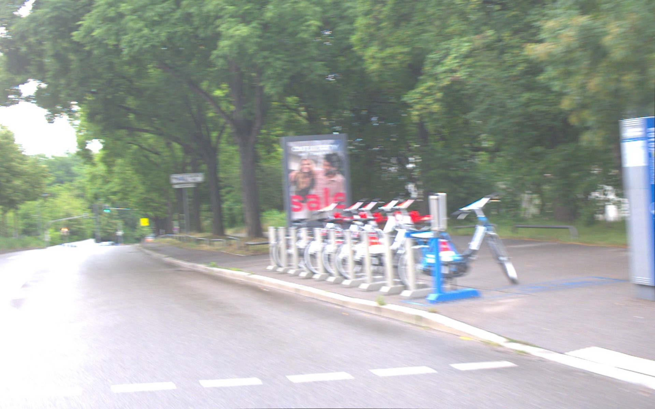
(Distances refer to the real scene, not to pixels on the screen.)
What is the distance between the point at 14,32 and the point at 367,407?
23720 mm

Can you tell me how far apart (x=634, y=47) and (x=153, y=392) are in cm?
1033

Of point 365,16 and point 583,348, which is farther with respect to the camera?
point 365,16

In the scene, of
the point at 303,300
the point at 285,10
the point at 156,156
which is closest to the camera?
the point at 303,300

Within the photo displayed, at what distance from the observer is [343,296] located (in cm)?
1559

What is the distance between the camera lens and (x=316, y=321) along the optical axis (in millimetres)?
13813

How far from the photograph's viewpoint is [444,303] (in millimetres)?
13174

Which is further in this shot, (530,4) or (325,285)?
(530,4)

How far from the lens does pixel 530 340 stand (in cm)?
1063

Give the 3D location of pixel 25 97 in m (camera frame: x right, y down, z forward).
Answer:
(-10.67, -3.61, 41.53)

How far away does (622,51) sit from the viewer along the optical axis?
56.2 feet

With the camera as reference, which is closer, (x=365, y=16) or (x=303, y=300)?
(x=303, y=300)

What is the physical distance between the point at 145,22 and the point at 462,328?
1546cm

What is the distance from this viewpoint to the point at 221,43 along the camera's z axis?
27.3m

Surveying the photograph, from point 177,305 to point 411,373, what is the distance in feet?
24.6

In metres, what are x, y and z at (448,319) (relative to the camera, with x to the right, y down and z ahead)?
(1.29, 1.23, 12.17)

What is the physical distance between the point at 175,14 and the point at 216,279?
6.38m

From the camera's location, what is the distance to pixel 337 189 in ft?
82.4

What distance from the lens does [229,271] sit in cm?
2328

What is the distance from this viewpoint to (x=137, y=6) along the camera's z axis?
998 inches

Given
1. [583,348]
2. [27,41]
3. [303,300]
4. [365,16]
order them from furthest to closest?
[27,41]
[365,16]
[303,300]
[583,348]

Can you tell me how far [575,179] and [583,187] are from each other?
1.01 feet

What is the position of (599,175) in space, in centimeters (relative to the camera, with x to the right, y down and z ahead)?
(520, -48, 2221)
